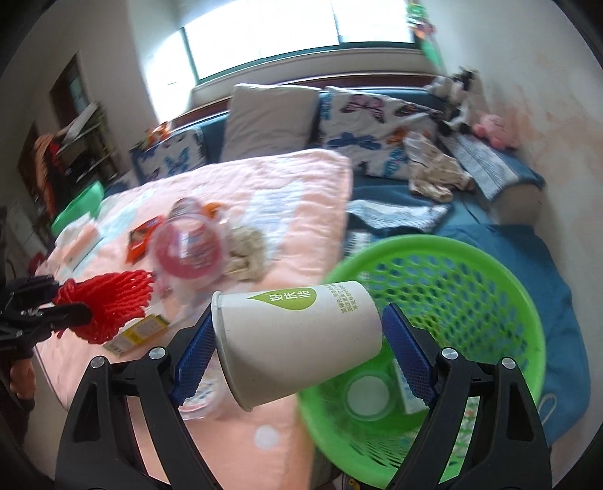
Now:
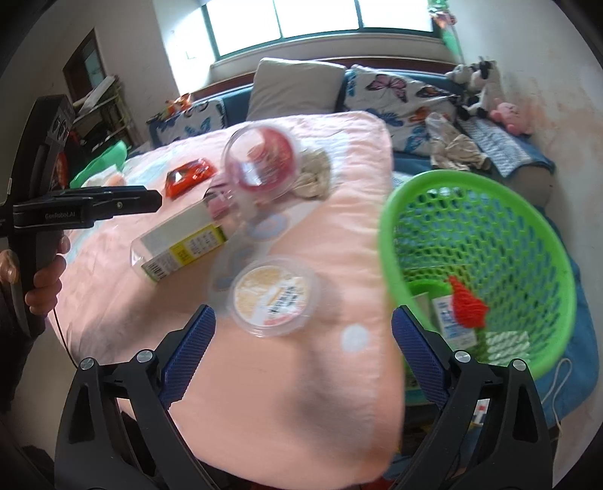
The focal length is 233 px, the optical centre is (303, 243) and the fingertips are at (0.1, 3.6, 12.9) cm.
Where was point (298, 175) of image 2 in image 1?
[227, 260]
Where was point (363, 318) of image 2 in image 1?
[274, 422]
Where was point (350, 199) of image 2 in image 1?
[282, 284]
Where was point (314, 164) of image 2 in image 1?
[244, 247]
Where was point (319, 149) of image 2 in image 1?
[251, 227]
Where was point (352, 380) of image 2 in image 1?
[261, 470]
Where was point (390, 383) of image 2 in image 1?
[293, 479]
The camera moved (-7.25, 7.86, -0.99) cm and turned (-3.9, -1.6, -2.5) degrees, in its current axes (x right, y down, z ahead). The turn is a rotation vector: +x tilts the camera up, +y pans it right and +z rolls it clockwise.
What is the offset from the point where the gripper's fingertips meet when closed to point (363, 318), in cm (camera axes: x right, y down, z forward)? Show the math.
In image 1: (274, 422)
Lens distortion: too large to triangulate
Depth ~ 17.0 cm
Right of the camera ~ 4.7 cm
Down from the camera ~ 5.9 cm
Offset = (right, down, depth) - fingertips = (4.7, 5.9, 17.0) - (0.1, 3.6, 12.9) = (4.6, 2.3, 4.1) cm
Would the fingertips close on that exact spot? no
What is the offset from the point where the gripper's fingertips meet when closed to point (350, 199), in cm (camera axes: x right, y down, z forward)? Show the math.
In image 1: (282, 284)
Lens distortion: small
With the camera's turn undone = (282, 284) rotated by (3.9, 1.6, 2.5) degrees = (287, 267)
Parallax in y = 267 - 199 = 68 px
Pixels from centre = 267 - 243 = 24 px
Depth = (focal length * move down - pixels from centre * move ahead) / parallax = (233 * 7.86 - 24 * (-0.99)) / 68 = (1831.38 - (-23.76)) / 68 = 1855.14 / 68 = 27.3 cm
Right of the camera ~ 5.6 cm
Down from the camera ~ -5.3 cm
Offset = (right, down, depth) - fingertips = (5.6, -5.3, 27.3) - (0.1, 3.6, 12.9) = (5.5, -8.9, 14.4) cm
Would the fingertips close on that exact spot? no
